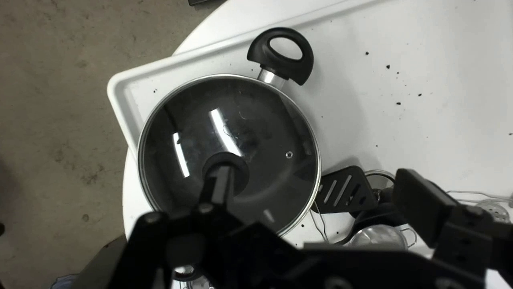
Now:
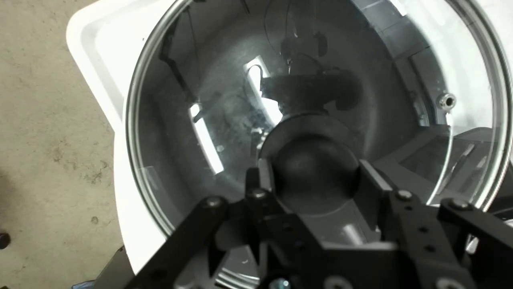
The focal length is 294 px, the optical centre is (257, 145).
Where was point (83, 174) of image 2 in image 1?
[80, 175]
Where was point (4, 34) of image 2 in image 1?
[26, 48]
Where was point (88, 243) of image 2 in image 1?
[76, 238]
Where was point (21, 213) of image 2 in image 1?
[19, 206]
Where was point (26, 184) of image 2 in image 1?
[27, 179]
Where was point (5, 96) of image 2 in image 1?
[19, 101]
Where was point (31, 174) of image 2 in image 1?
[33, 171]
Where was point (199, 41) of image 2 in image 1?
[189, 106]
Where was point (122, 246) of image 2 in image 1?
[108, 243]
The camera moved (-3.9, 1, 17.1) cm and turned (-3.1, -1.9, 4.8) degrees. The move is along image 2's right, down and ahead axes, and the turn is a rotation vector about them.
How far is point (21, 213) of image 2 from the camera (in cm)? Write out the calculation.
In image 1: (19, 206)
Lens distortion: small
With the camera's turn undone = (19, 206) rotated by (3.1, 1.9, -4.8) degrees = (42, 207)
Shift in x = 42 - 21 = 21 px
Pixels from centre = 42 - 257 = -215 px
Depth = (focal length × move right - pixels from centre × move ahead) / shift = (294 × (-3.9) - (-215) × 17.1) / 21 = (-1146.6 - (-3676.5)) / 21 = 2529.9 / 21 = 120.5 cm
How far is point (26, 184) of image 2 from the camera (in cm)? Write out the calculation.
In image 1: (27, 179)
Lens distortion: small
With the camera's turn undone = (27, 179) rotated by (3.1, 1.9, -4.8) degrees = (47, 180)
Shift in x = 47 - 26 = 21 px
Pixels from centre = 47 - 257 = -210 px
Depth = (focal length × move right - pixels from centre × move ahead) / shift = (294 × (-3.9) - (-210) × 17.1) / 21 = (-1146.6 - (-3591)) / 21 = 2444.4 / 21 = 116.4 cm
